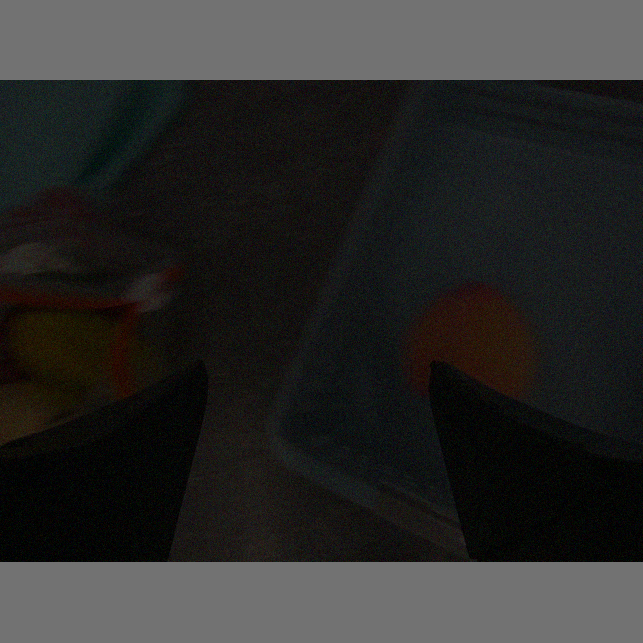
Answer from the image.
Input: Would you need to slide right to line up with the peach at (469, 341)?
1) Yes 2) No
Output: 1
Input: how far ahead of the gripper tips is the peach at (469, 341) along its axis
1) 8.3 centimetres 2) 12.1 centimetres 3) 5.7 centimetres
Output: 3
